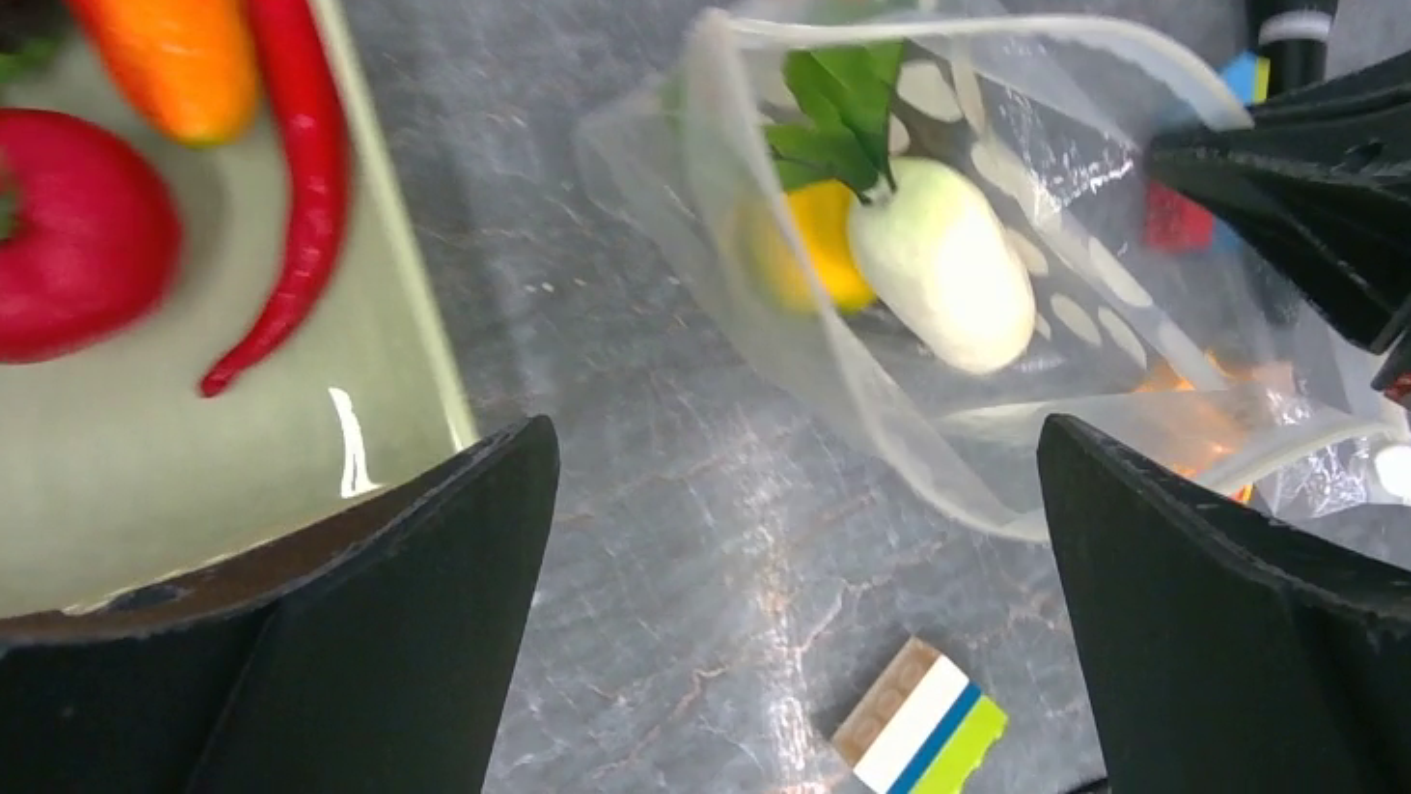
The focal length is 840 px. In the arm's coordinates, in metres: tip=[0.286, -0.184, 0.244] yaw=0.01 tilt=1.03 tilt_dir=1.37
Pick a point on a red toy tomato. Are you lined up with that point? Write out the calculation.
Red toy tomato: pixel (76, 213)
Spot straight below the gripper: (630, 433)
Gap right in the picture ≈ -0.175 m
Gap up in the picture ≈ 0.067 m
Picture right, in the arm's axes = (cos(yaw), sin(yaw)) = (cos(0.01), sin(0.01)) = (1.000, 0.010)
Picture up, in the arm's axes = (-sin(yaw), cos(yaw)) = (-0.010, 1.000)
Move = gap right × picture right + gap up × picture up = -0.175 × (1.000, 0.010) + 0.067 × (-0.010, 1.000) = (-0.176, 0.065) m
Goal = tip + move = (0.286, -0.184) + (-0.176, 0.065) = (0.110, -0.119) m
Length of the move = √((-0.176)² + 0.065²) = 0.188 m
Lined up (within 0.02 m)? 0.188 ≥ 0.02, so no
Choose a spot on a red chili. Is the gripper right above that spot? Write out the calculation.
Red chili: pixel (304, 93)
Spot straight below the gripper: (630, 433)
Gap right in the picture ≈ -0.125 m
Gap up in the picture ≈ 0.123 m
Picture right, in the arm's axes = (cos(yaw), sin(yaw)) = (cos(0.01), sin(0.01)) = (1.000, 0.010)
Picture up, in the arm's axes = (-sin(yaw), cos(yaw)) = (-0.010, 1.000)
Move = gap right × picture right + gap up × picture up = -0.125 × (1.000, 0.010) + 0.123 × (-0.010, 1.000) = (-0.126, 0.122) m
Goal = tip + move = (0.286, -0.184) + (-0.126, 0.122) = (0.160, -0.062) m
Length of the move = √((-0.126)² + 0.122²) = 0.175 m
Lined up (within 0.02 m)? 0.175 ≥ 0.02, so no
